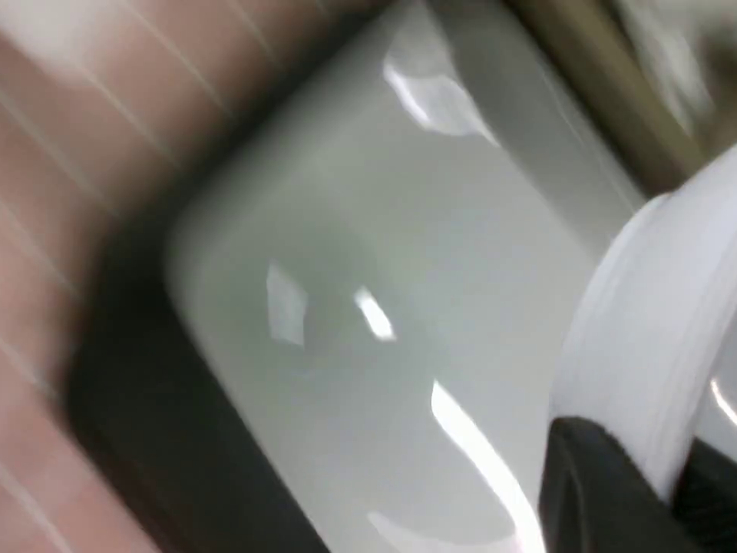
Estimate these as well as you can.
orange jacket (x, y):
Not in view.
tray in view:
Yes.
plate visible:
Yes.
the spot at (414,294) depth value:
36.0 cm.
